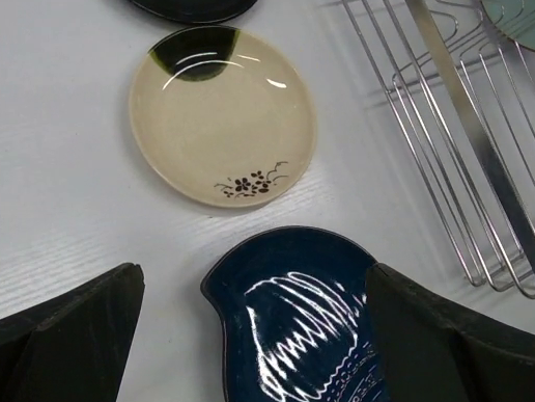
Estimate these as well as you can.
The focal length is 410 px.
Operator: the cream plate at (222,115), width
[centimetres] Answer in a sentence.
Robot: In reality, the cream plate at (222,115) is 15.2cm wide.
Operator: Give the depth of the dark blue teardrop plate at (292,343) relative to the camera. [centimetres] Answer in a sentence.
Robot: The dark blue teardrop plate at (292,343) is at a depth of 30.0cm.
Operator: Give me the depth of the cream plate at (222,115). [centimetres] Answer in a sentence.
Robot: In camera coordinates, the cream plate at (222,115) has a depth of 33.2cm.
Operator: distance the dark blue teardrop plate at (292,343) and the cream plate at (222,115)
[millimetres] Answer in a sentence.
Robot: The distance of the dark blue teardrop plate at (292,343) from the cream plate at (222,115) is about 188mm.
